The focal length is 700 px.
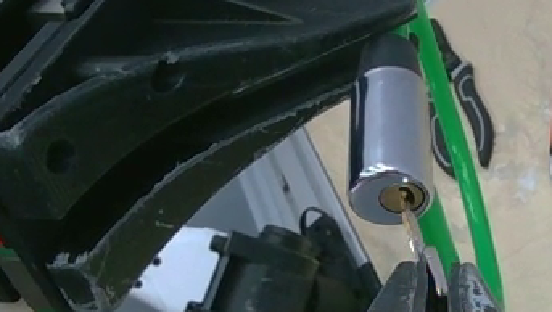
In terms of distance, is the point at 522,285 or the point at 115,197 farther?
the point at 522,285

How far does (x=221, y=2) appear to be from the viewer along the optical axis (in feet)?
0.678

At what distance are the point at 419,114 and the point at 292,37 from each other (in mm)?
42

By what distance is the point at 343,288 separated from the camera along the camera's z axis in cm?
56.5

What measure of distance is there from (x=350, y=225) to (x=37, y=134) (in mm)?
496

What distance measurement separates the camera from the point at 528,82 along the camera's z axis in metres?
0.557

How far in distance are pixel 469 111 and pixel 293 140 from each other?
20.8 cm

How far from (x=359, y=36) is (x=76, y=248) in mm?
93

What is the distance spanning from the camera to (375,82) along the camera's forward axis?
188mm

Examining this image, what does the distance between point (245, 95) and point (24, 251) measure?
66 millimetres

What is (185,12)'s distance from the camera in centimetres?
21.0

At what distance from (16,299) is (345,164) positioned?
497mm

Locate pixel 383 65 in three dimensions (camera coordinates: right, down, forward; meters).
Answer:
(0.030, -0.025, 0.192)

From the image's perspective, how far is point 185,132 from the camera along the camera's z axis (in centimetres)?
19.8

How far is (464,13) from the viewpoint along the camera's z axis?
639 mm

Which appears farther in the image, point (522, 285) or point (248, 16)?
point (522, 285)

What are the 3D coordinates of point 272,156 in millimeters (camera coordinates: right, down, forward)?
(-1, 1, 743)

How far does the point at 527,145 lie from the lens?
53.5cm

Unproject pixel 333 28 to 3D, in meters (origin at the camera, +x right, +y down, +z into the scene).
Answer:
(0.017, -0.036, 0.199)

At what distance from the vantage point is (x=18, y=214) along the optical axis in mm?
168
